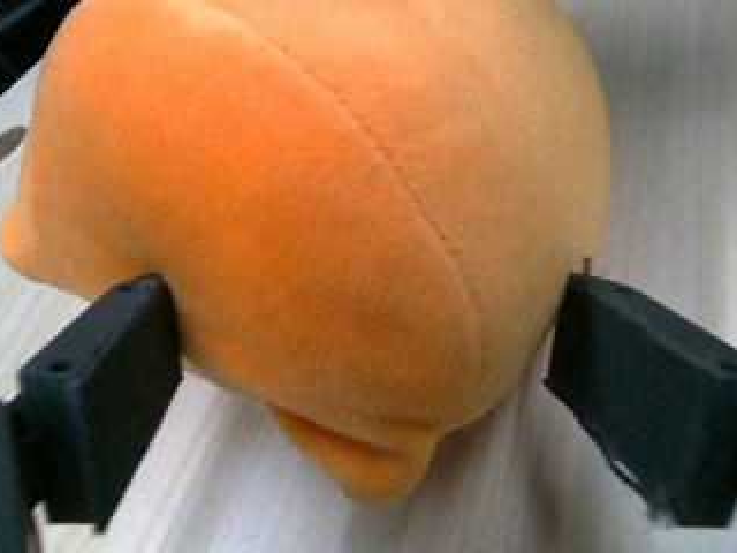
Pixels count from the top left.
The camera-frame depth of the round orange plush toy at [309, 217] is 6.9 cm.
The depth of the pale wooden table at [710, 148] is 16.0 cm.
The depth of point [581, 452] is 11.9 cm.
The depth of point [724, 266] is 13.7 cm.
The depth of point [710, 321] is 12.9 cm.
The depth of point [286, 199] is 6.8 cm.
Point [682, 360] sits 6.9 cm from the camera.
